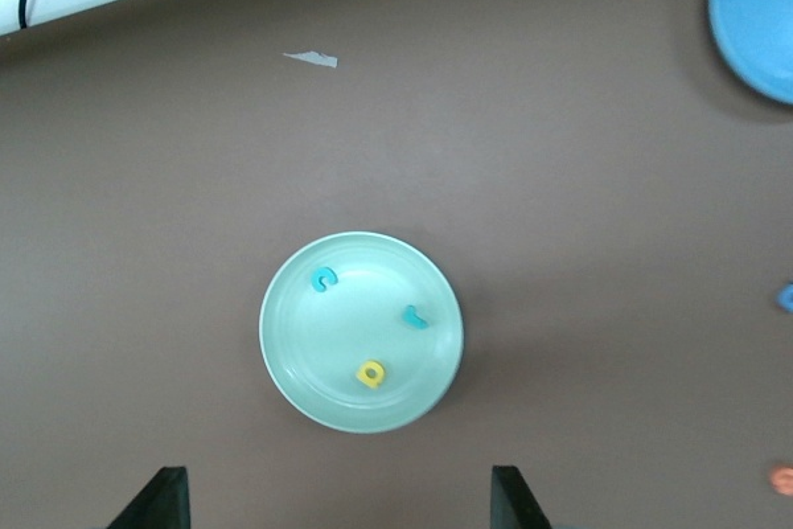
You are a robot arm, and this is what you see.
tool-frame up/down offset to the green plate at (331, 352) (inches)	down by 1.5
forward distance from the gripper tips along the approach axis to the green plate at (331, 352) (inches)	13.8
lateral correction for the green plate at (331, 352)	left
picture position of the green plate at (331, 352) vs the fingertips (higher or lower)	higher
